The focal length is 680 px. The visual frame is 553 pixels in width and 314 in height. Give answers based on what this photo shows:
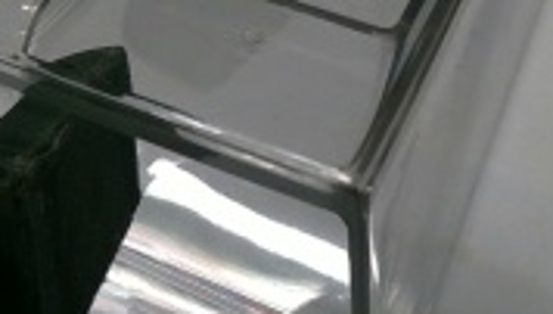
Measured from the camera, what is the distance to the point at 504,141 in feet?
0.617

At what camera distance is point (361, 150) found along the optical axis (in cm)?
5.4

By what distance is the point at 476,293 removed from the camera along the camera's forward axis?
0.164m

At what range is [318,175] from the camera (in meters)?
0.055

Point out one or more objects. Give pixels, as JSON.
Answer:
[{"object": "box", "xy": [274, 76]}]

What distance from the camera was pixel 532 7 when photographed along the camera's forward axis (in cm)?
20.8

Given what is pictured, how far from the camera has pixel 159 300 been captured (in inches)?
6.70

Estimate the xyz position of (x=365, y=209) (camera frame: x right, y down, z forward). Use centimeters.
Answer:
(0.7, 0.4, 5.4)

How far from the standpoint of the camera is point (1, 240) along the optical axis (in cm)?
6.8

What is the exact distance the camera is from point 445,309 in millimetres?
163
